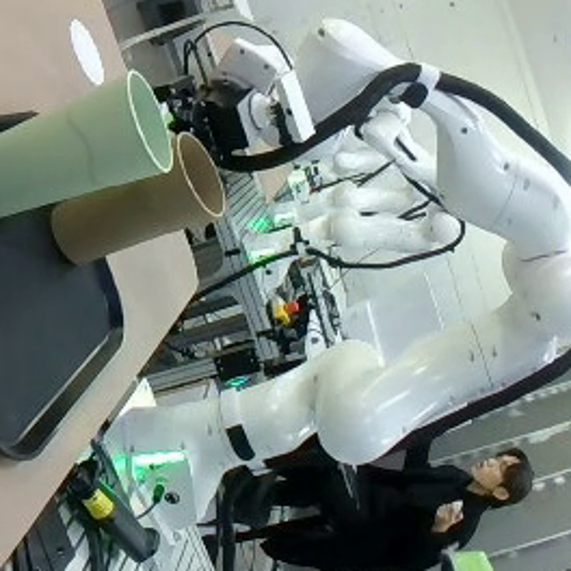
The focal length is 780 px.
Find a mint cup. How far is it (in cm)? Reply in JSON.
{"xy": [107, 139], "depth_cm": 58.3}
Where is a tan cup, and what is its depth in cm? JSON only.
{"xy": [102, 223], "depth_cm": 74.5}
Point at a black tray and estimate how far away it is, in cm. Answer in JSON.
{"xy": [24, 321], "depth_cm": 66.2}
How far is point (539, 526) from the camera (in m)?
3.99
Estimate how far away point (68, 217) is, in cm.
75.3
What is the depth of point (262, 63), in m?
0.84
